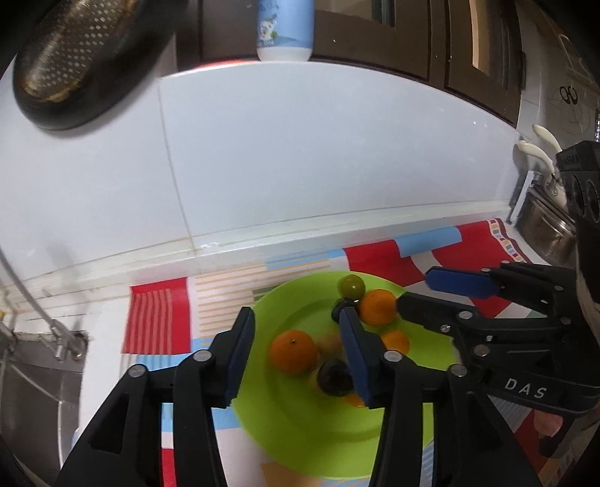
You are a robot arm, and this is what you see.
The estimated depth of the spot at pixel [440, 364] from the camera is 17.5 cm.
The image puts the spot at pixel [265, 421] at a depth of 14.7 cm.
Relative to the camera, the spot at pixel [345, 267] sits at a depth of 28.8 cm.
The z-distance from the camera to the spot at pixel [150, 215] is 21.9 cm.
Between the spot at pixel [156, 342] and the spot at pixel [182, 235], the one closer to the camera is the spot at pixel [156, 342].
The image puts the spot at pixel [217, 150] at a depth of 20.0 cm.
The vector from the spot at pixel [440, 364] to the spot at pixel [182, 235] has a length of 31.5 cm.
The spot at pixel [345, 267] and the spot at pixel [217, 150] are 20.3 cm apart.
